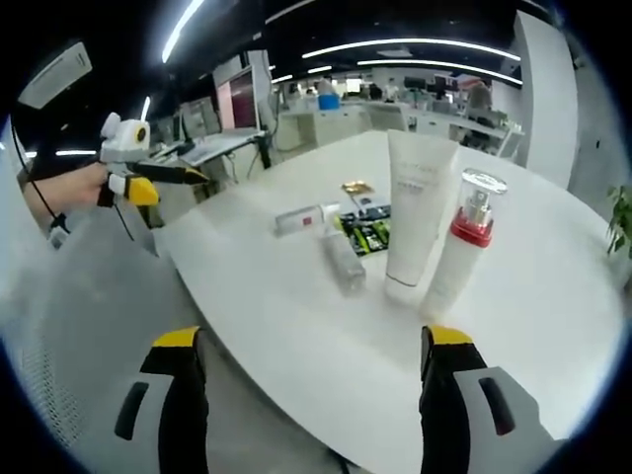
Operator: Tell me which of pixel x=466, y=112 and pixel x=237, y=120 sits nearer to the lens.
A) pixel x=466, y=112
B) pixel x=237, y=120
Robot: B)
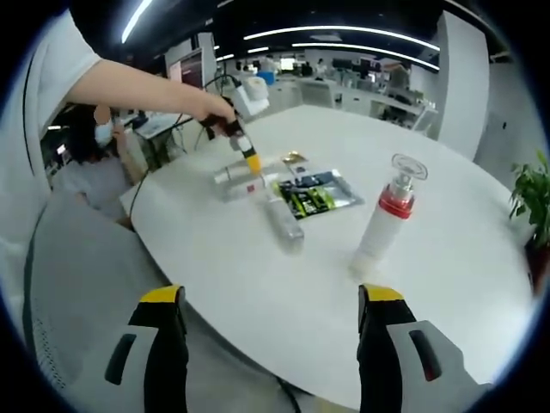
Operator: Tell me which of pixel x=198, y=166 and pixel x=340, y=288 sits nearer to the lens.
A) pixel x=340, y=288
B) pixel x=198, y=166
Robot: A)
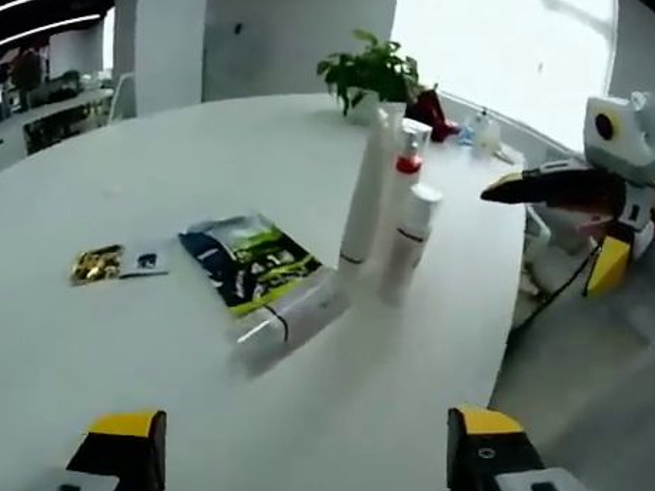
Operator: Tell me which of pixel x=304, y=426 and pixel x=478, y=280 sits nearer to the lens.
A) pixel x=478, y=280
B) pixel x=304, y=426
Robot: B)
